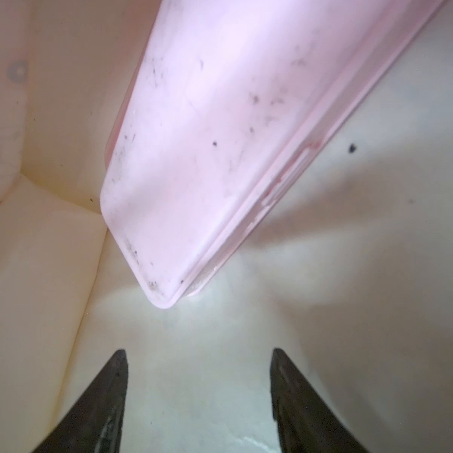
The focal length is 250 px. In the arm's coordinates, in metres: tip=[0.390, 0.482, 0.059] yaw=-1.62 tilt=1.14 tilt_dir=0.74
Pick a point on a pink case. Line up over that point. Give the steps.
Pink case: pixel (255, 74)
Going straight down, the gripper lands at: (264, 354)
Offset right in the picture ~ 0.036 m (as if seen from straight overhead; perspective puts the point's pixel left of the landing spot)
Offset up in the picture ~ 0.094 m
Picture right, in the arm's axes = (cos(yaw), sin(yaw)) = (cos(-1.62), sin(-1.62)) = (-0.049, -0.999)
Picture up, in the arm's axes = (-sin(yaw), cos(yaw)) = (0.999, -0.049)
Move = offset right * picture right + offset up * picture up = 0.036 * (-0.049, -0.999) + 0.094 * (0.999, -0.049) = (0.092, -0.041) m
Target = tip + move = (0.390, 0.482) + (0.092, -0.041) = (0.482, 0.441) m
Distance to move = sqrt(0.092**2 + (-0.041)**2) = 0.101 m
Lined up before moving (within 0.02 m)? 0.101 >= 0.02, so no
